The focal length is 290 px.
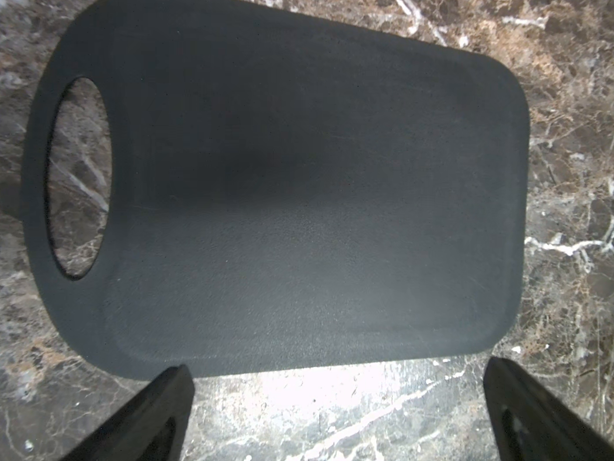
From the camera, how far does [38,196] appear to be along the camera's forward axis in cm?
16.6

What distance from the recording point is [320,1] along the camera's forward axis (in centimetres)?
18.3

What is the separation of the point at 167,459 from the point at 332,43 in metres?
0.21

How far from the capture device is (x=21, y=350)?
171 mm

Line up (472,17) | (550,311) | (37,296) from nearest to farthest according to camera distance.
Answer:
1. (37,296)
2. (472,17)
3. (550,311)

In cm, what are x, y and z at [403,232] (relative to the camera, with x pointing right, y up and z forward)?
(6.8, -0.1, 20.1)

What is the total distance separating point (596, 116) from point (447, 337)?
0.722 feet

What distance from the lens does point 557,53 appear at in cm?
21.7

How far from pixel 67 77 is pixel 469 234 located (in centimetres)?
26.5

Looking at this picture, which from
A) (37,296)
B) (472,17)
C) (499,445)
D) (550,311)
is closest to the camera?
(499,445)

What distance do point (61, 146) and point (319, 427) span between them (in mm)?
219

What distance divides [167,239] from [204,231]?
0.02 metres

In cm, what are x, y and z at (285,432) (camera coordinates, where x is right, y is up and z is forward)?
(-1.3, -12.1, 19.9)

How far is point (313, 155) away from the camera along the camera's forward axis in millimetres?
187

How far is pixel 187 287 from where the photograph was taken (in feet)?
0.59

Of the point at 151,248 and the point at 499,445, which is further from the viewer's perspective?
the point at 151,248

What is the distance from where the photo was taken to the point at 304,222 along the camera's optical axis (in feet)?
0.62

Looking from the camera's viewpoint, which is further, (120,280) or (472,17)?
(472,17)

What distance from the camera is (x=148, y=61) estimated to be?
0.555 feet

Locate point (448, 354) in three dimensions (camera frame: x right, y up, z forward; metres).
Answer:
(0.105, -0.086, 0.214)

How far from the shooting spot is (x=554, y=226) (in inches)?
8.90

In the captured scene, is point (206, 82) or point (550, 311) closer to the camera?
point (206, 82)

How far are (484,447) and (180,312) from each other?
0.24 m
